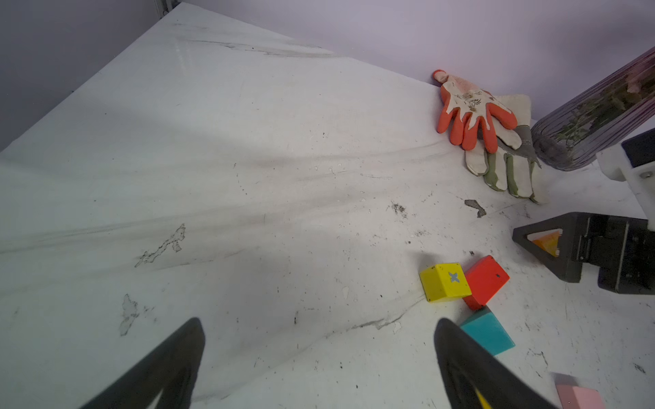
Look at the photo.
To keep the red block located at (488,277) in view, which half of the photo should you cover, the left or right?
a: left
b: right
a

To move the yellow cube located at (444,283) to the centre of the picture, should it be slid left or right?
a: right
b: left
b

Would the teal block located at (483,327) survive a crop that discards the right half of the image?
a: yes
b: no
b

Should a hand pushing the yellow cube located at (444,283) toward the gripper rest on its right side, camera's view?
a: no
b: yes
b

